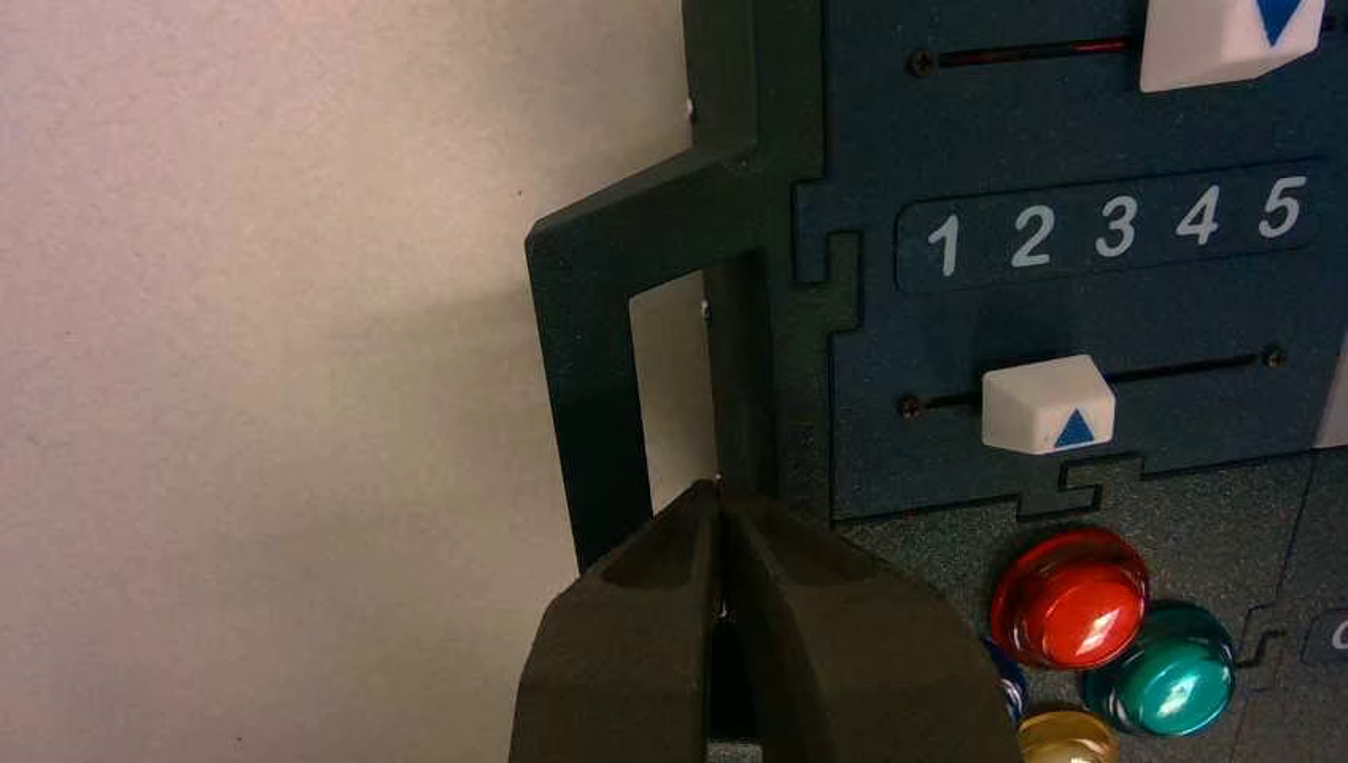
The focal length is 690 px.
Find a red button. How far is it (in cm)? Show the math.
Pixel: (1069, 600)
Opposite edges: (997, 588), (1146, 607)
Size in pixels = sqrt((1146 - 997)**2 + (607 - 588)**2) = 150 px
Real size ~ 2.9 cm
Distance = focal length * real size / size in pixels = 690 * 2.9 / 150 = 13.3 cm
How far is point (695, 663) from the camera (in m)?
0.071
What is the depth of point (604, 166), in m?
0.187
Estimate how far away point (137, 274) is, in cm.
18.5
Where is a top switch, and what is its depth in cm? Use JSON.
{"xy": [1220, 40], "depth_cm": 9.2}
